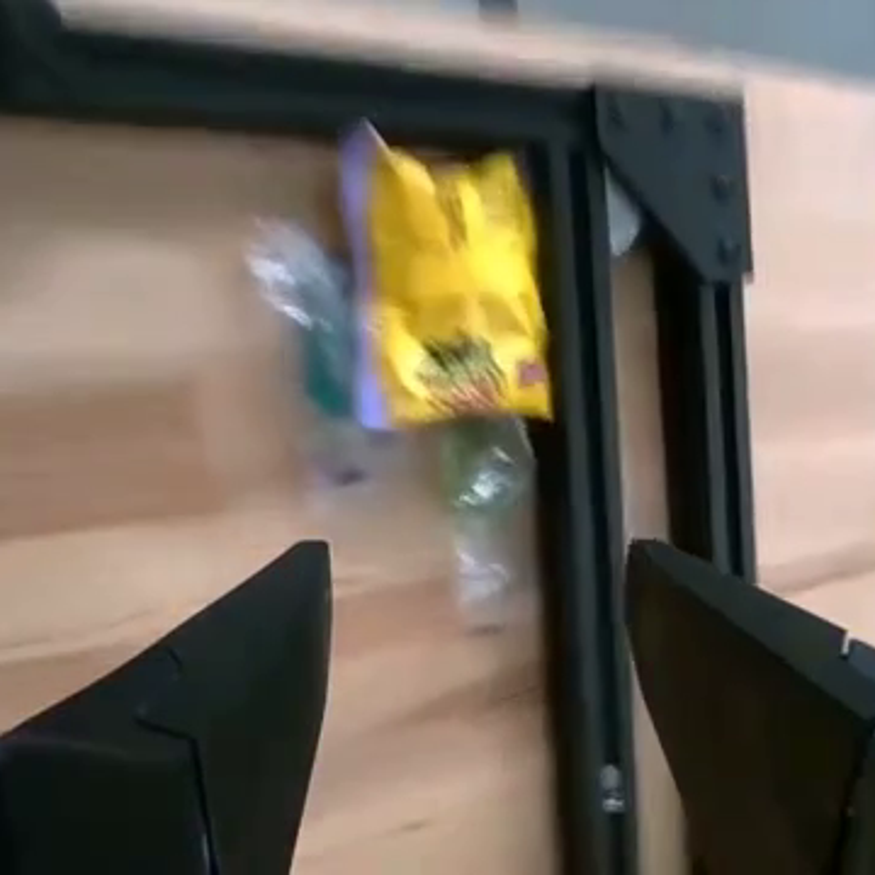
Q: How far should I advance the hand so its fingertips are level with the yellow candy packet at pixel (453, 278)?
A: 0.110 meters
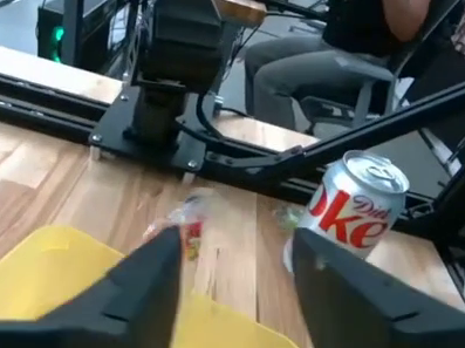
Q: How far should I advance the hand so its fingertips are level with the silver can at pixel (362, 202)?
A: 0.166 meters
